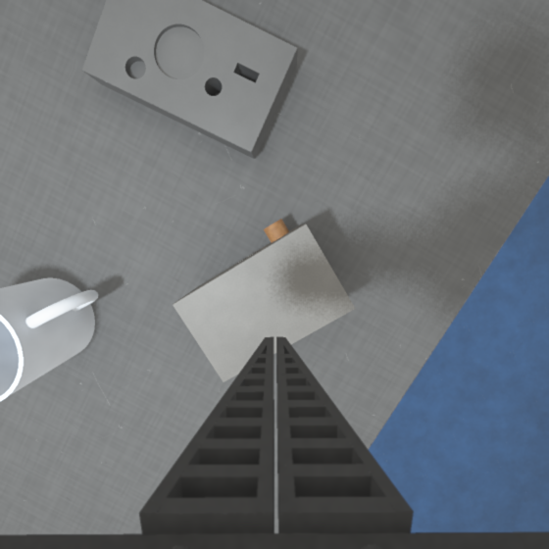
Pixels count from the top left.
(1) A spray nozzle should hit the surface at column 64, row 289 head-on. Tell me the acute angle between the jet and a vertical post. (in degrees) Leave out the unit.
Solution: 90
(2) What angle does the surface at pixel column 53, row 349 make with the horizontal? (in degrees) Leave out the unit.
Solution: 90
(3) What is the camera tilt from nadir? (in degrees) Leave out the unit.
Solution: 9
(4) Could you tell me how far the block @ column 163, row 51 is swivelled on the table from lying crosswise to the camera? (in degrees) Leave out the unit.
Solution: 25
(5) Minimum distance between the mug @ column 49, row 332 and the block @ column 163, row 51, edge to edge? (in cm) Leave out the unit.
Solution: 16
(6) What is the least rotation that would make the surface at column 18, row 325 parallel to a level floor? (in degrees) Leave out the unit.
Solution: 89
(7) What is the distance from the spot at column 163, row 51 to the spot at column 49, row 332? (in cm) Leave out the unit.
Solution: 25
